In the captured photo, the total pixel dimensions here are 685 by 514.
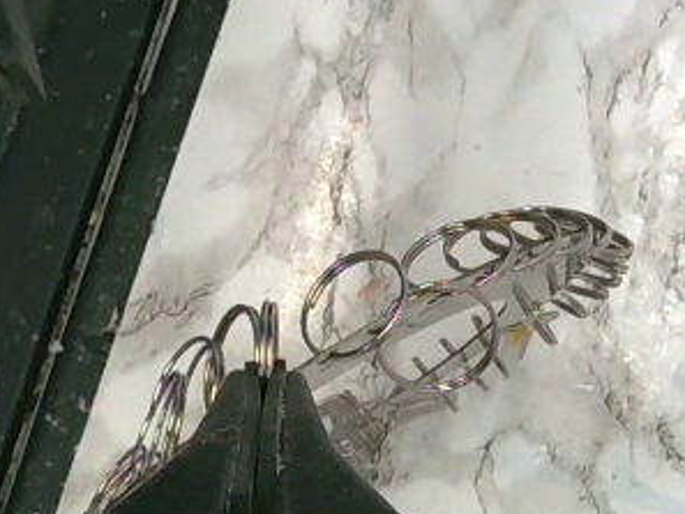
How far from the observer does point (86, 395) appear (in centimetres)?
35.1

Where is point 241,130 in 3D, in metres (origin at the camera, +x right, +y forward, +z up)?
(-0.040, 0.357, 0.050)

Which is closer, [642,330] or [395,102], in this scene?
[642,330]

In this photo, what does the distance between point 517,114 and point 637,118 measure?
0.139 ft

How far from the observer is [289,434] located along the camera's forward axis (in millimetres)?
113

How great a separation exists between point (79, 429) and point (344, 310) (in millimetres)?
115

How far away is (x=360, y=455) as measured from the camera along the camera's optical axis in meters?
0.323

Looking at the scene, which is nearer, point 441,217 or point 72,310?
point 441,217

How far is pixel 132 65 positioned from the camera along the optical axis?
1.231ft

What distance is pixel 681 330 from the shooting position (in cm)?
31.4

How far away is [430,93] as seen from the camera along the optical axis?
347 mm

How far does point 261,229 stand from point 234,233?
11 mm

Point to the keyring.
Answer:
(462, 303)

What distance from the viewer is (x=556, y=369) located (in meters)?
0.318

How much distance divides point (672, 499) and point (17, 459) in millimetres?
242

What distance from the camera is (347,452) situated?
1.059ft

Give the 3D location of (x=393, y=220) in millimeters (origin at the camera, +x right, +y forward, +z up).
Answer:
(19, 339, 14)
